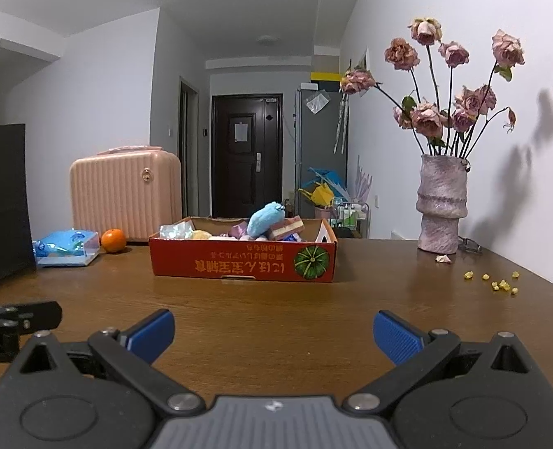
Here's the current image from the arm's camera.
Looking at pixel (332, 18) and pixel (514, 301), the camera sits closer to pixel (514, 301).
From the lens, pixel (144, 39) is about 2.5 metres away.
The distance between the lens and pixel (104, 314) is 0.4 metres.
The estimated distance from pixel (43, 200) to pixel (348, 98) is 3.7 metres.
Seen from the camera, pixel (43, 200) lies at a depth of 2.9 metres.
